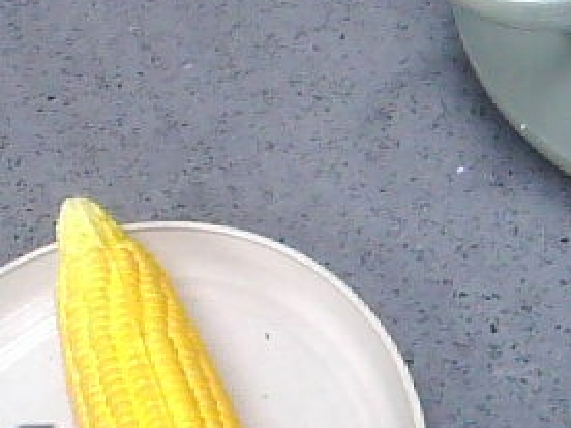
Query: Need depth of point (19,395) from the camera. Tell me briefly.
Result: Maybe 372 millimetres.
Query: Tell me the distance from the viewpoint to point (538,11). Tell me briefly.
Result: Roughly 292 millimetres.
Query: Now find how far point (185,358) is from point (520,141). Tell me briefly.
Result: About 173 millimetres apart.
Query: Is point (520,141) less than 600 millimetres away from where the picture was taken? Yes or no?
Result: Yes.
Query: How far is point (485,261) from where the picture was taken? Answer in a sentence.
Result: I'd say 387 millimetres.
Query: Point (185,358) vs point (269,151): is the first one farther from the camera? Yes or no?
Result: No.
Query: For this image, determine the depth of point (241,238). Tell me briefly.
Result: Depth: 377 millimetres.
